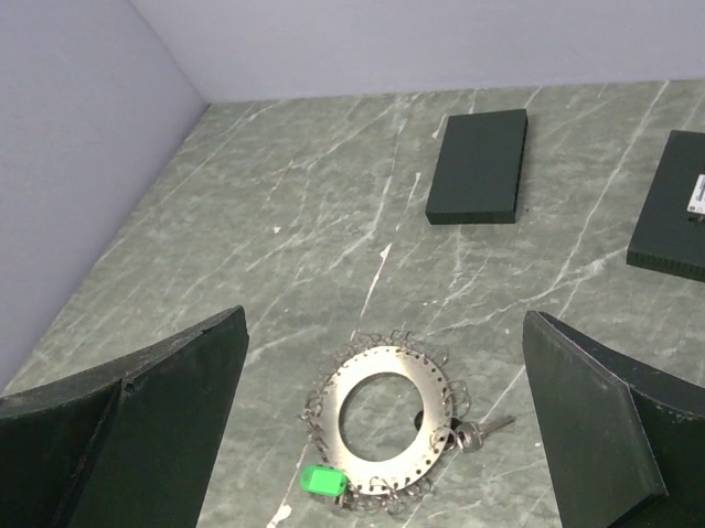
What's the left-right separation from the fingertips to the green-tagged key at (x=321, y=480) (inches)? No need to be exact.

3 inches left

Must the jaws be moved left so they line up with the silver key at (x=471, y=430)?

no

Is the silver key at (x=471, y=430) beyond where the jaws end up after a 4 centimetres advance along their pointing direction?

yes

